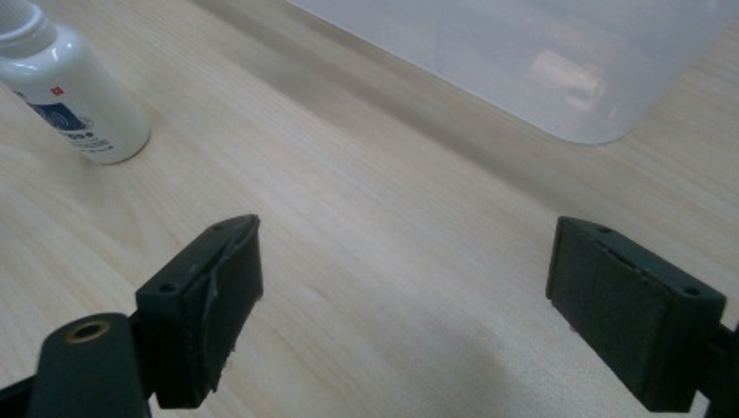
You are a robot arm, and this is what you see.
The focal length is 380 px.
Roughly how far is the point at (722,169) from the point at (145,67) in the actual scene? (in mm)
285 millimetres
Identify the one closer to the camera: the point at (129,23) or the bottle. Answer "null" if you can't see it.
The bottle
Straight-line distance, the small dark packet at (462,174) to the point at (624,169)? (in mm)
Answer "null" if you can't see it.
null
